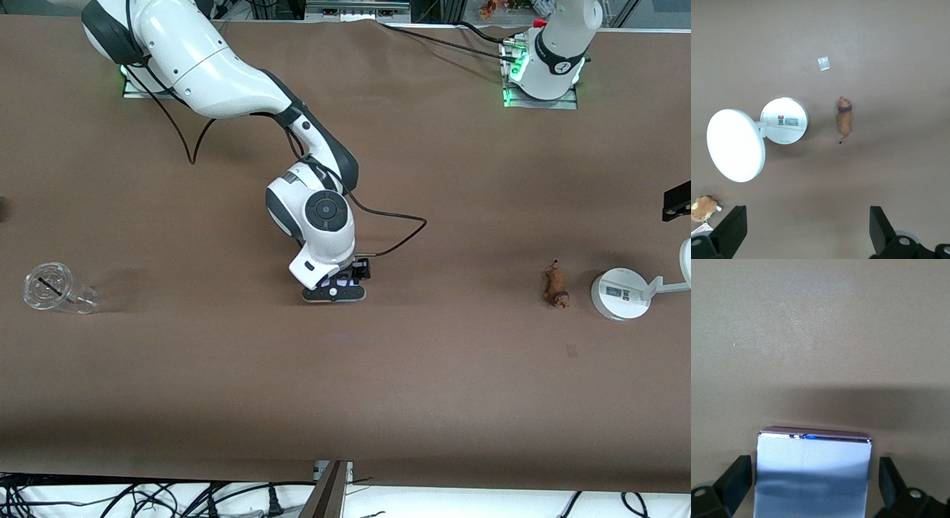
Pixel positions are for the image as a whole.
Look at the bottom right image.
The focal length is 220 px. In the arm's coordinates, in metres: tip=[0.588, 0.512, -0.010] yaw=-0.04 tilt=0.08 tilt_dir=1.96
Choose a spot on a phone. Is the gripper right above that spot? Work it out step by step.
Phone: pixel (813, 478)
Where the gripper would land: (817, 462)
Offset right in the image: about 0.000 m
Offset up in the image: about -0.001 m
Image right, in the arm's axes = (cos(yaw), sin(yaw)) = (cos(-0.04), sin(-0.04)) = (0.999, -0.040)
Image up, in the arm's axes = (-sin(yaw), cos(yaw)) = (0.040, 0.999)
Move = offset right * image right + offset up * image up = 0.000 * (0.999, -0.040) + (-0.001) * (0.040, 0.999) = (0.000, -0.001) m
Target = tip + move = (0.588, 0.512) + (0.000, -0.001) = (0.588, 0.511) m
Distance to move = sqrt(0.000^2 + (-0.001)^2) = 0.001 m
Lined up (within 0.02 m)? 0.001 < 0.02, so yes
